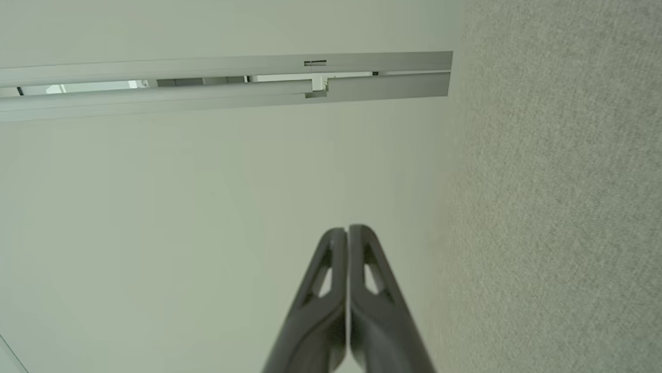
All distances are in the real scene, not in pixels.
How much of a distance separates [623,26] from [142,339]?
3.588 feet

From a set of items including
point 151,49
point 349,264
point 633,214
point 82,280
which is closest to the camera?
point 349,264

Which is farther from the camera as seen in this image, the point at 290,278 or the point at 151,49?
the point at 290,278

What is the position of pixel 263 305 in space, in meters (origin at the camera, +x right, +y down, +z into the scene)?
(-0.154, 0.267, 0.969)

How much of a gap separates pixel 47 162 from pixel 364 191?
1.851 ft

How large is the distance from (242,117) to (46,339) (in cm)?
73.9

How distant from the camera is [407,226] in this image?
0.874 metres

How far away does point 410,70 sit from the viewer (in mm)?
709

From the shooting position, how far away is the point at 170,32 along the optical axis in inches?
25.90

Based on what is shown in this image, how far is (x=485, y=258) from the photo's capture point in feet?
1.003

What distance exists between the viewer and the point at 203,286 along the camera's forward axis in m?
0.928

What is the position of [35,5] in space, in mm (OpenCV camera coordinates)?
(-427, -261, 625)

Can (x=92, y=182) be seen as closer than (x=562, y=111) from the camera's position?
No

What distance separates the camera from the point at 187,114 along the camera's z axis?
724mm

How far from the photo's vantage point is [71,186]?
0.780 meters

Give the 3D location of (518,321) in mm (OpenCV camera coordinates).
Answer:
(114, 82, 261)

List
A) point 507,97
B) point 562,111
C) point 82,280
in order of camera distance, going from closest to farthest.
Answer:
1. point 562,111
2. point 507,97
3. point 82,280

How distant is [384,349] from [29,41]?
30.72 inches

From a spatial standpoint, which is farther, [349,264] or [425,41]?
[425,41]

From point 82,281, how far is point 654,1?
1022 millimetres

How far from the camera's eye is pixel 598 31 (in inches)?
7.18

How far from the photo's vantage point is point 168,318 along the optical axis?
973 millimetres

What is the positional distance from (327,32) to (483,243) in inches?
18.47
